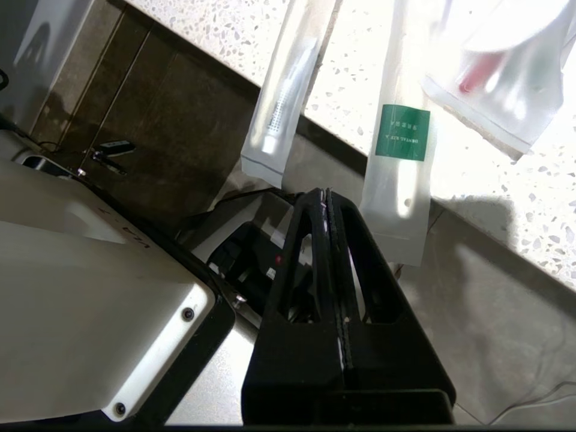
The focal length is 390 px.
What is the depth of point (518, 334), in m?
0.974
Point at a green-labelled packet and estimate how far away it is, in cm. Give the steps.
Pixel: (400, 152)
Edges: (374, 127), (437, 136)
Span in pixels = √((437 − 374)² + (136 − 127)²) = 64 px
Actual span ≈ 3.6 cm
Distance from the camera = focal length × actual span ÷ span in pixels = 390 × 3.6 ÷ 64 = 21.9 cm
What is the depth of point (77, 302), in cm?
21.7
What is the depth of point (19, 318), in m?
0.189
